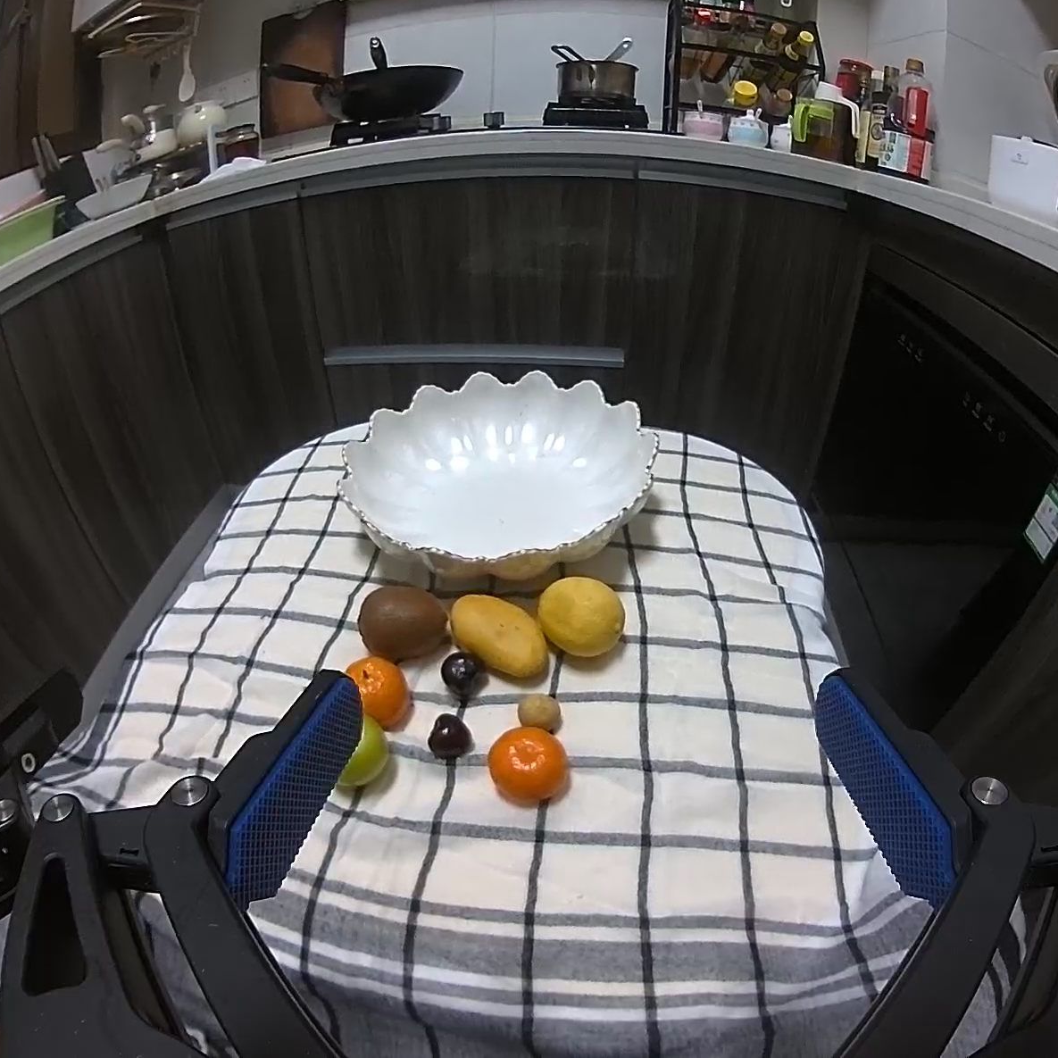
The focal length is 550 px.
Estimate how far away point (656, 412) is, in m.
1.032
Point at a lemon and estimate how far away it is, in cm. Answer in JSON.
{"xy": [580, 617], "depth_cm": 36.2}
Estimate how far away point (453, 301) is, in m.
0.908
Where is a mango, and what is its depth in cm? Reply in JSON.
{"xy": [500, 635], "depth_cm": 36.5}
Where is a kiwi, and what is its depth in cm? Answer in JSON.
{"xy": [404, 621], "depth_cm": 35.6}
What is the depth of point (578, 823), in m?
0.286
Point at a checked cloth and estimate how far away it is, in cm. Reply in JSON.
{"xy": [670, 836], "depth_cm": 28.0}
